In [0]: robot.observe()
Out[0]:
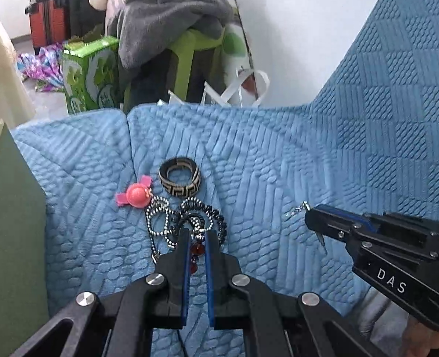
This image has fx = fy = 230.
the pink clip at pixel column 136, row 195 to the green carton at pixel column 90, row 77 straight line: 0.594 m
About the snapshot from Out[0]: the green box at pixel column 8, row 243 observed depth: 0.092 m
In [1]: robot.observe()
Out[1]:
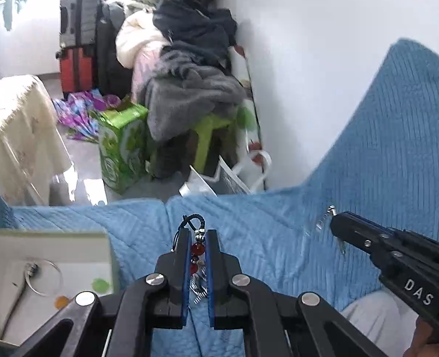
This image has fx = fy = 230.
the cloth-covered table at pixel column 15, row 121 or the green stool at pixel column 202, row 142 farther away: the green stool
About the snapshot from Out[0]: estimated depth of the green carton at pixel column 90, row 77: 0.578 m
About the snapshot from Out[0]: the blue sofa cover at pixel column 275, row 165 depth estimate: 0.316 m
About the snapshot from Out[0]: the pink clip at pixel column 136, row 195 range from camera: 0.210 m
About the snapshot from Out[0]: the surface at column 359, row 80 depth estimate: 0.335 m
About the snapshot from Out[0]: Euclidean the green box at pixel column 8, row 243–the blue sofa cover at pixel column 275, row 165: 0.316 m
